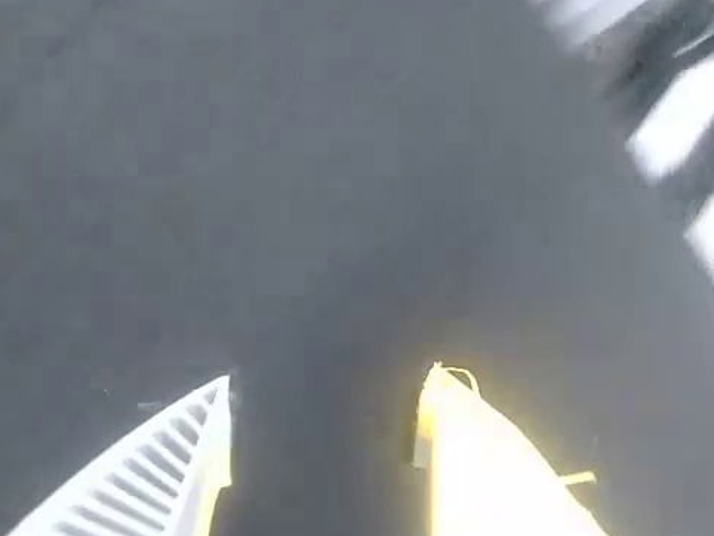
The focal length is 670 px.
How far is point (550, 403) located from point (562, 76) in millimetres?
135

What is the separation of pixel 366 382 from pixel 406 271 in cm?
4.5

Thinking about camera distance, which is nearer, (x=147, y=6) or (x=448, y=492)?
(x=448, y=492)

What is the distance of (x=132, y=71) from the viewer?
8.39 inches

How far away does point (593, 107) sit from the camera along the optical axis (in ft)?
0.946

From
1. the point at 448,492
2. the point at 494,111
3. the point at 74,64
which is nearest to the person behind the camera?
the point at 448,492

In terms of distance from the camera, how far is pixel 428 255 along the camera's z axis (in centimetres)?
26.2

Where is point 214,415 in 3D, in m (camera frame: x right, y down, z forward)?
(-0.024, 0.025, 0.112)

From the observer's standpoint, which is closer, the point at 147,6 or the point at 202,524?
the point at 202,524

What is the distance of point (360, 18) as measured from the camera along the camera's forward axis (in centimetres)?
24.4

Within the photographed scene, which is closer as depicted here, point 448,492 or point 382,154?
point 448,492

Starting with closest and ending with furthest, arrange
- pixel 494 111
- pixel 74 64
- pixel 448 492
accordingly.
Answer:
pixel 448 492, pixel 74 64, pixel 494 111

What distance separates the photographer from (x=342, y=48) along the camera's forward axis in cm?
24.2

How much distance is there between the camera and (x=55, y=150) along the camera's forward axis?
206 mm

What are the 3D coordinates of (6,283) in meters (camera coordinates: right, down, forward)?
(-0.108, 0.005, 0.202)

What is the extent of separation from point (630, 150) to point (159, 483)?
26.2 centimetres

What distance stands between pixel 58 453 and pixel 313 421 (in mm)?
88

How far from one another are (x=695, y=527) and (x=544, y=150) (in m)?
0.198

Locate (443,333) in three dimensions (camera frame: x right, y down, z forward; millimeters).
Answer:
(34, 26, 267)

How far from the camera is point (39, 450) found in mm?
208

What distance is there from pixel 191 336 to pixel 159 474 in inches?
5.20

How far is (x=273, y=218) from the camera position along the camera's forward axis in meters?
0.236

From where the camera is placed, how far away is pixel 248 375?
235 mm
